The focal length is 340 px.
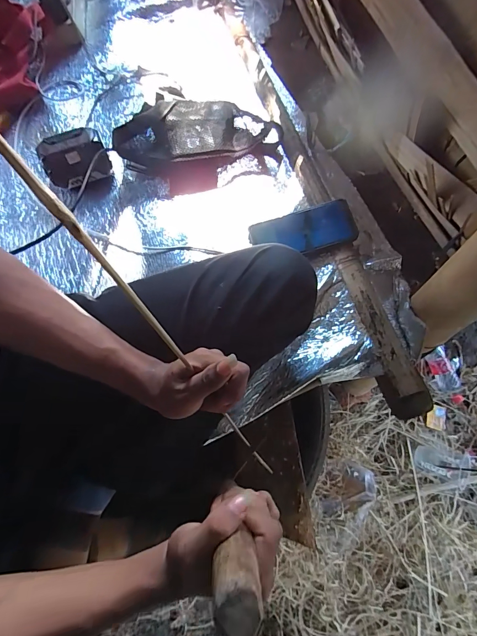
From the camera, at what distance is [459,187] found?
0.428 metres

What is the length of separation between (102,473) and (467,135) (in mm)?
613

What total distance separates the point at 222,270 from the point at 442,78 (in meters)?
0.363

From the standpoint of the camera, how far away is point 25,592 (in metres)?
0.282

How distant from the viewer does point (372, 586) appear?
2.837 feet

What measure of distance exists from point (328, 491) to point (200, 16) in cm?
117.5

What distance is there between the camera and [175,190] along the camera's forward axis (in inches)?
26.22

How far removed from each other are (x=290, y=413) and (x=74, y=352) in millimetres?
398

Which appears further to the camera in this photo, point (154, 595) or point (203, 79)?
point (203, 79)

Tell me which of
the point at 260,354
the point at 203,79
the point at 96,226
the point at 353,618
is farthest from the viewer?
the point at 353,618

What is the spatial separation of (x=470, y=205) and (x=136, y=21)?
790 millimetres

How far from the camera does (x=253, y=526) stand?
0.276 m

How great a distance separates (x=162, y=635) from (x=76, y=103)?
4.044 feet

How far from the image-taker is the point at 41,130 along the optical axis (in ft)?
2.201

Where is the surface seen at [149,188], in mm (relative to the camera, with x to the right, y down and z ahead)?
(-156, -231, 608)

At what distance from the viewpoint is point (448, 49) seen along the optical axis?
39.9 cm

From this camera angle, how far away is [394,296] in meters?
0.555

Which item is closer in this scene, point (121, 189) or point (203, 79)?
point (121, 189)

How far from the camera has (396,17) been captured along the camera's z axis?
0.475 meters

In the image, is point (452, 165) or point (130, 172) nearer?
point (452, 165)

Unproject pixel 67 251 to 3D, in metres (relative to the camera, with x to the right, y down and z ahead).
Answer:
(-0.274, -0.109, 0.562)

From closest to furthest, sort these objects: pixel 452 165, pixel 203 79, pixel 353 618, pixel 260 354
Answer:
pixel 260 354 → pixel 452 165 → pixel 203 79 → pixel 353 618

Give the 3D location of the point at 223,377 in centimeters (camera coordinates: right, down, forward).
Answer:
(-1.2, 5.2, 30.3)
